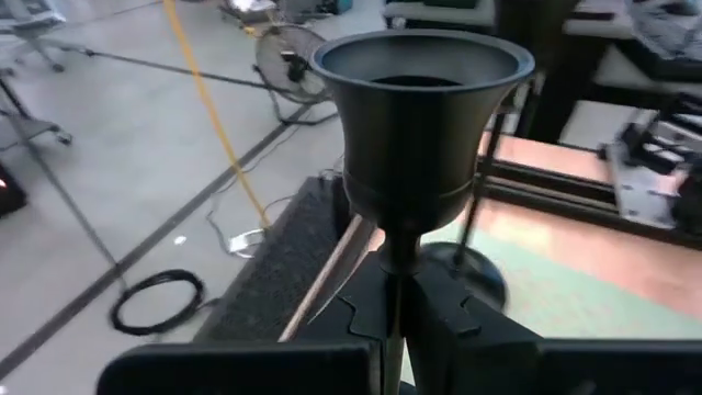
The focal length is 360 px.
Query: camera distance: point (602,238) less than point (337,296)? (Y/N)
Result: N
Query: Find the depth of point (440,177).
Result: About 7.2 cm
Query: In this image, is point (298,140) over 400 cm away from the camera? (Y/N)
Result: N
